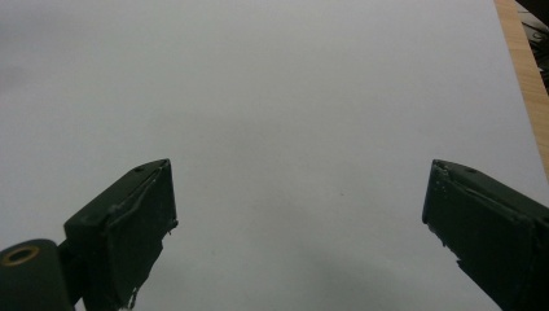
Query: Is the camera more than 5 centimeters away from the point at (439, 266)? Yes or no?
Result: yes
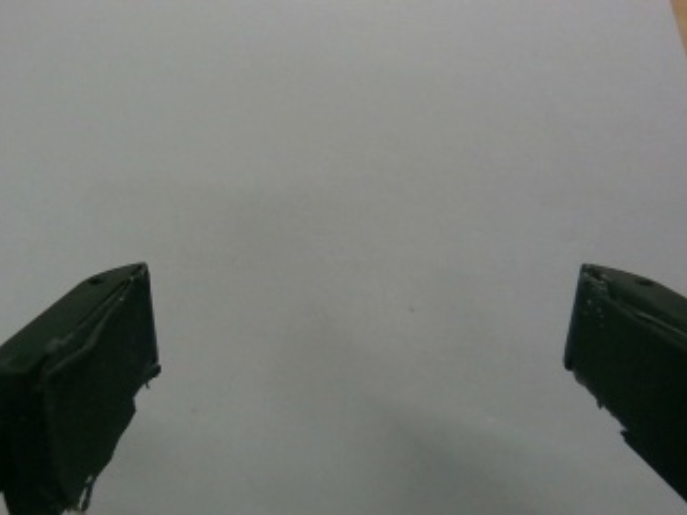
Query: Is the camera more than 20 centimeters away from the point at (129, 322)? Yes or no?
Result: no
